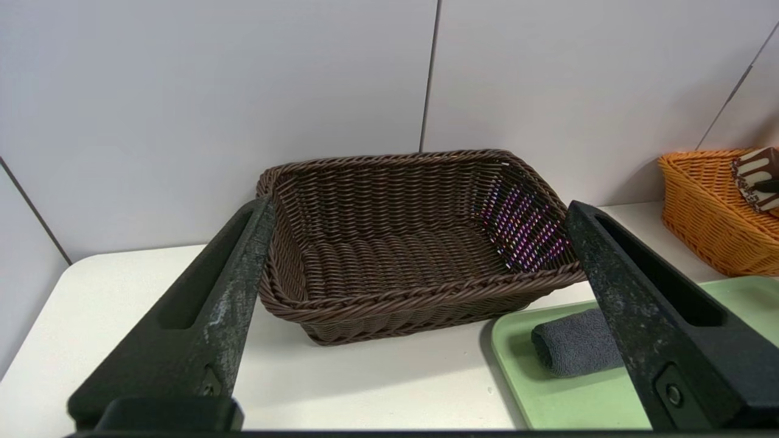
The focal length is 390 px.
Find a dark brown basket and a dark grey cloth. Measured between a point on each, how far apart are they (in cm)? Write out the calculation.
Dark brown basket: pixel (420, 245), depth ≈ 47.0 cm
Dark grey cloth: pixel (577, 350), depth ≈ 33.2 cm
Offset across the image ≈ 14.7 cm
Depth offset = 47.0 - 33.2 = 13.8 cm
Straight-line distance = √(offset across the image² + depth offset²) = √(14.7² + 13.8²) = 20.2 cm
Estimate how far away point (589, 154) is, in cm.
50.7
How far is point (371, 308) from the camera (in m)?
0.290
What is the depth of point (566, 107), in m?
0.452
